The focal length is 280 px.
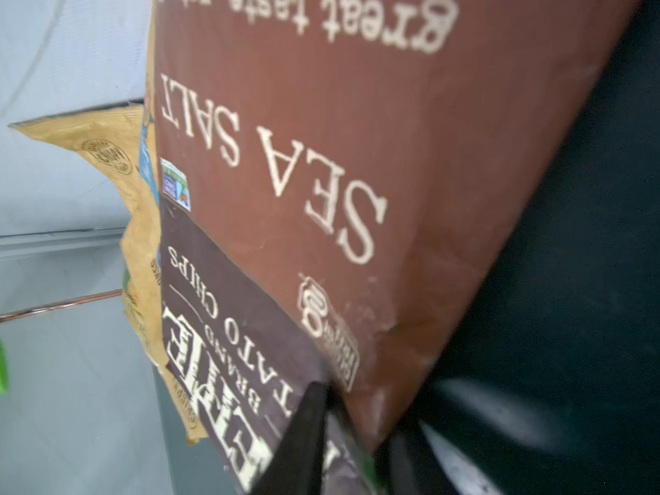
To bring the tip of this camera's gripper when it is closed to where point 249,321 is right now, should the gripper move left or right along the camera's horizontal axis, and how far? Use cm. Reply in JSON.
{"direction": "left", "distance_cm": 4.1}

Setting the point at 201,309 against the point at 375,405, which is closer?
the point at 375,405

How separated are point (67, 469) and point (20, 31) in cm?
68.2

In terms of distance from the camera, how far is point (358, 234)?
6.5 centimetres

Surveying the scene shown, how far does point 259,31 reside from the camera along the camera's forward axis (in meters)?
0.069

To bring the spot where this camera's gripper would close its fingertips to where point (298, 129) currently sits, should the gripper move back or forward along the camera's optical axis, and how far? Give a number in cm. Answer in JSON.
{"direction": "back", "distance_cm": 2.8}

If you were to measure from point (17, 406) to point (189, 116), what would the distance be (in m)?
0.704

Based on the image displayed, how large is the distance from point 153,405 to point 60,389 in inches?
6.17

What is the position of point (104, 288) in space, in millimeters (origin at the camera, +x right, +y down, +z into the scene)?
(-458, 77, 602)

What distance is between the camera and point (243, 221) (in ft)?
0.327

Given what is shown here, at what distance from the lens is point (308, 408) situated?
7.9cm

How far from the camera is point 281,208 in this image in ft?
0.270

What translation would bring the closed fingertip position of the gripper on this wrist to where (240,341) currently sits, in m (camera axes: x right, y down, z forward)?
(-0.047, -0.008, 0.035)

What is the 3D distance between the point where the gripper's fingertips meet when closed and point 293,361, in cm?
2.3

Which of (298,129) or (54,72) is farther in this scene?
(54,72)

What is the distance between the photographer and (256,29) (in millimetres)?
69

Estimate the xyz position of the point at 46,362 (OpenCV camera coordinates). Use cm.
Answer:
(-51.3, 19.5, 54.6)

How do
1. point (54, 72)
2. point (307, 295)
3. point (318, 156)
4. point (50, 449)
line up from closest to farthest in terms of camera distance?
point (318, 156) → point (307, 295) → point (54, 72) → point (50, 449)

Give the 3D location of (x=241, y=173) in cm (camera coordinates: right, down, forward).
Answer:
(-2.8, -2.3, 9.2)

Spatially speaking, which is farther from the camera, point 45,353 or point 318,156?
point 45,353

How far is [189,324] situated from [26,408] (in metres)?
0.600

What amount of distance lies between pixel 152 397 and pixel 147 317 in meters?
0.433

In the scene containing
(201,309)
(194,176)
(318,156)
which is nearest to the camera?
(318,156)

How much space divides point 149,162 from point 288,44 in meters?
0.180

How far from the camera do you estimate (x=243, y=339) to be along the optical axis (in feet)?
0.423

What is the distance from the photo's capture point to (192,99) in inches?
4.05

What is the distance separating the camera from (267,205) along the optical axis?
87 millimetres
